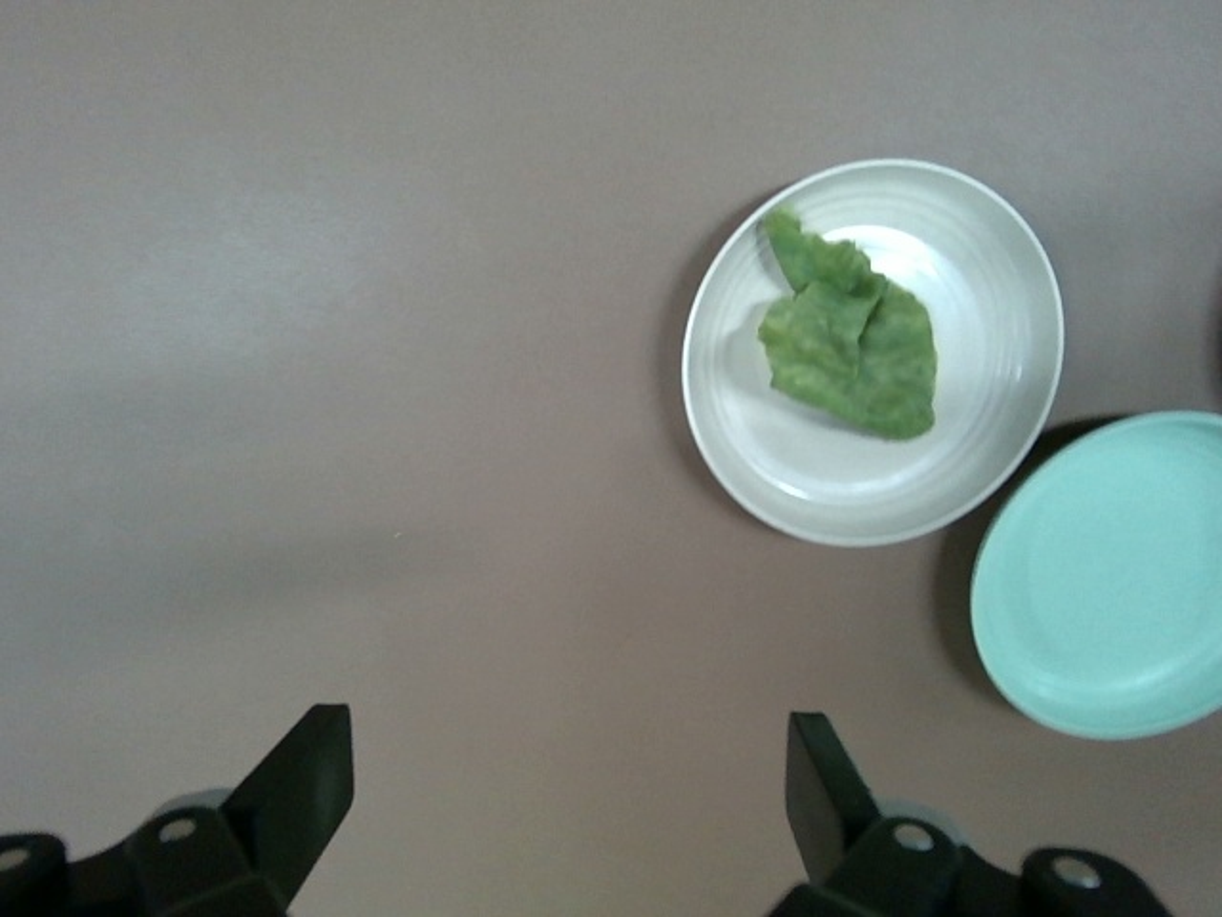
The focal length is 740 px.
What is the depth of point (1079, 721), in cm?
44.9
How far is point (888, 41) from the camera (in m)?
0.363
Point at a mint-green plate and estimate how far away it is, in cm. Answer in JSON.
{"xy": [1096, 583], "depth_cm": 43.8}
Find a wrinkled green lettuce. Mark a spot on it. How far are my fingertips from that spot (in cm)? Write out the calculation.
Where the fingertips would meet: pixel (570, 746), depth: about 16.4 cm
Wrinkled green lettuce: pixel (846, 342), depth: about 37.2 cm
Ahead = object depth - fingertip depth = 37.2 - 16.4 = 20.8 cm
Right of the fingertips: about 12.6 cm
Down from the fingertips: about -12.5 cm
Distance = sqrt(ahead^2 + right^2 + down^2) = sqrt(20.8^2 + 12.6^2 + (-12.5)^2) = 27.3 cm
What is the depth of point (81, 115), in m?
0.362
